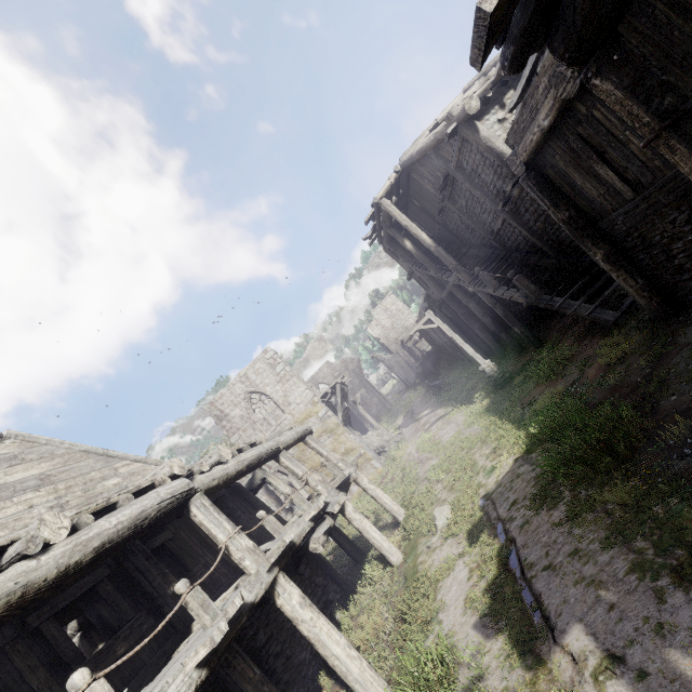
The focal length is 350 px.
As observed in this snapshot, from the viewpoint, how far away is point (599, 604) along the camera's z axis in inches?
145

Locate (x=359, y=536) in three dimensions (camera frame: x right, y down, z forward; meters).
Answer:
(0.61, 8.58, 15.55)

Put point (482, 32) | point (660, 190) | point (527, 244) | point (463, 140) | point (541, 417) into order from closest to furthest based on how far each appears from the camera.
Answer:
point (482, 32), point (660, 190), point (541, 417), point (463, 140), point (527, 244)

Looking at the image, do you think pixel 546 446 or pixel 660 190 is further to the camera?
pixel 546 446

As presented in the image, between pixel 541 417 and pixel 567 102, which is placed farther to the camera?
pixel 541 417

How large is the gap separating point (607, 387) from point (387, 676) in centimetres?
733

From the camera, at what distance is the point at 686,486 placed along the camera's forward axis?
4160 mm

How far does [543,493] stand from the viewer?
19.9ft

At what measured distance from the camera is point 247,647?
734 centimetres

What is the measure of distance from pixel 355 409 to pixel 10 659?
124 ft

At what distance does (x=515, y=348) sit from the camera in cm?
1780

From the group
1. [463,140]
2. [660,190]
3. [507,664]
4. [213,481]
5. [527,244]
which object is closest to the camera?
[507,664]

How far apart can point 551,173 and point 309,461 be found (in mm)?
19621

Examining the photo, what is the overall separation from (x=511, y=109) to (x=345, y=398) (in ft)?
67.2

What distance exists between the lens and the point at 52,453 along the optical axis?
816cm

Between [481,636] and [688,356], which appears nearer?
[481,636]

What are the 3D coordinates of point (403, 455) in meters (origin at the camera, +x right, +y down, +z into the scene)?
(3.40, 6.45, 20.34)

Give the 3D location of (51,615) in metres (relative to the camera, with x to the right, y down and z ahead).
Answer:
(-4.74, 4.34, 5.57)

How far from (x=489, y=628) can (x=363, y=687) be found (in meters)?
2.55

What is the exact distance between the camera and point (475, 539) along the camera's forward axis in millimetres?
6953

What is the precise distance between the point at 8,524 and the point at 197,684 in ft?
17.4

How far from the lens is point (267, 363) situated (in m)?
23.8

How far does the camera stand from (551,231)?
41.2 ft
